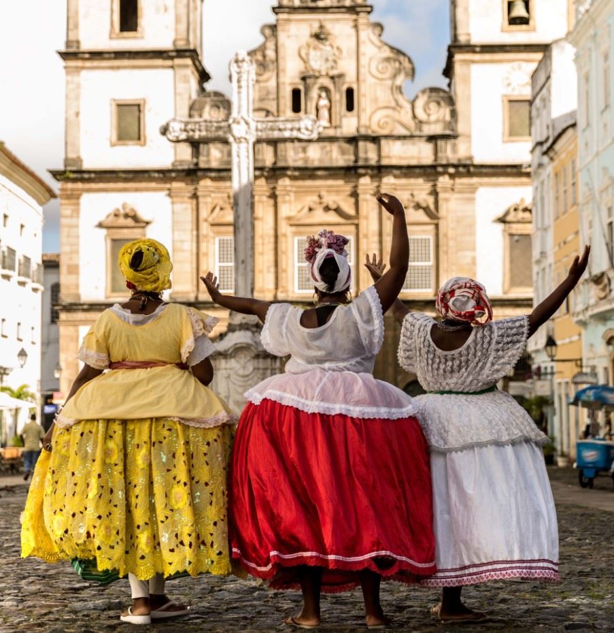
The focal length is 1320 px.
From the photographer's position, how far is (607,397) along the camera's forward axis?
21953 mm

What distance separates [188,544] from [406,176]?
3620 centimetres

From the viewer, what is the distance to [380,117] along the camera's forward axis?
41969 mm

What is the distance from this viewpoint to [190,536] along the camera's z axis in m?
5.87

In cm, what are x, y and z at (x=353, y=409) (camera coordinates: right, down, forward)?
(21, 42, 593)

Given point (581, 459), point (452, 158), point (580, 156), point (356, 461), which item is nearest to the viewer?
point (356, 461)

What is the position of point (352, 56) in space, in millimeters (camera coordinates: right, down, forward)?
(1455, -8306, 42094)

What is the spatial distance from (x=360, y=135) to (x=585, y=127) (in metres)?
12.2

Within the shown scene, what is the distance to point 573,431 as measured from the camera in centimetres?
3200

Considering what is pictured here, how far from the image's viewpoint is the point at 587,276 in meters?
29.7

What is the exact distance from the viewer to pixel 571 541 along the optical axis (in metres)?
11.0

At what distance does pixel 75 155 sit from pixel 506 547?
3769 centimetres

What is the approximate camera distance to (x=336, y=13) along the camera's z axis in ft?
138

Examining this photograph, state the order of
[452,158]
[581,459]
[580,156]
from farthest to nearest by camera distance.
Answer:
1. [452,158]
2. [580,156]
3. [581,459]

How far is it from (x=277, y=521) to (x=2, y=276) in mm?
37821

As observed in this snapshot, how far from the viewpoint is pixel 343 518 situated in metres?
5.73

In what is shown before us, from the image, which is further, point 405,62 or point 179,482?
point 405,62

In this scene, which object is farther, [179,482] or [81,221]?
[81,221]

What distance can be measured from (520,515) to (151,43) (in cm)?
3822

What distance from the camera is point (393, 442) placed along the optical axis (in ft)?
19.4

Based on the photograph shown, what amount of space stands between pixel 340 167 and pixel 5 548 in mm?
31440

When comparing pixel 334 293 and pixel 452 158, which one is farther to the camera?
pixel 452 158

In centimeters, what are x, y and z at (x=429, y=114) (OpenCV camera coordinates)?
(388, -639, 4178)
